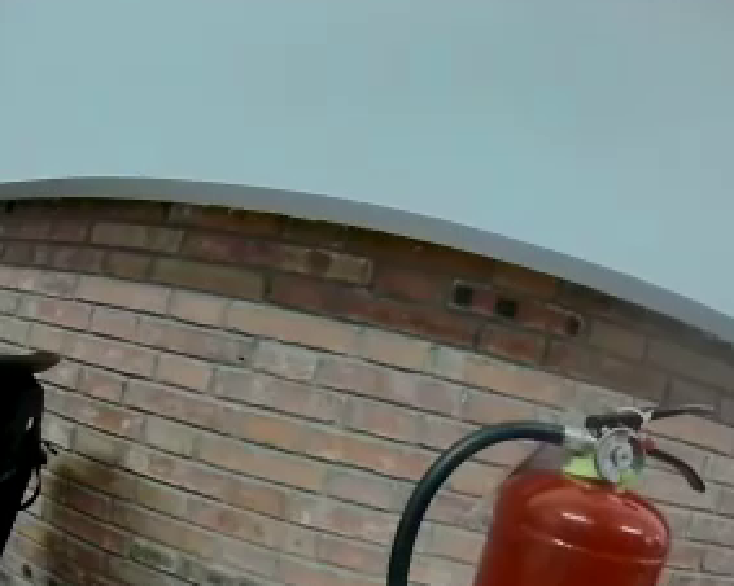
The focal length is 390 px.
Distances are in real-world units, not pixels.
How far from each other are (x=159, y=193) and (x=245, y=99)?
21.0 centimetres

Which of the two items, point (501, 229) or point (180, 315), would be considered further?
point (180, 315)

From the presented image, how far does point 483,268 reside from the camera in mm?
660

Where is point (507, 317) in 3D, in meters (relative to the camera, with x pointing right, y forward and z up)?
(0.231, 0.634, -0.034)

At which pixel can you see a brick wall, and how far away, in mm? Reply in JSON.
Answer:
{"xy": [229, 379], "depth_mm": 658}

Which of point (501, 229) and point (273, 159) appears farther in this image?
point (273, 159)

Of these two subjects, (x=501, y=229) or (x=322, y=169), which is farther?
(x=322, y=169)

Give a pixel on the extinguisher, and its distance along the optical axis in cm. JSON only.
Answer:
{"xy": [574, 556], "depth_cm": 16.9}

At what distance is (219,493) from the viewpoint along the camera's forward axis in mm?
605

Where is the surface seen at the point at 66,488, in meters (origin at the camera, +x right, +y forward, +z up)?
(-0.634, 0.641, -0.350)

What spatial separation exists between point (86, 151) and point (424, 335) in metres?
0.669

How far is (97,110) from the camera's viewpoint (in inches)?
26.14

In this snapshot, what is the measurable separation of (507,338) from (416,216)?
0.250 metres

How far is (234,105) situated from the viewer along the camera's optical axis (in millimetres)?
615

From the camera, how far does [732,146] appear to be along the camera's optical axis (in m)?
0.519

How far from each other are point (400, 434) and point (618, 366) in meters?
0.397

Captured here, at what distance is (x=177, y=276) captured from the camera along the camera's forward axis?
722 mm

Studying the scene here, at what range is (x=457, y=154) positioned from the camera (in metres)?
0.551

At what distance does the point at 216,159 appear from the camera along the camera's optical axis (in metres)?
0.596
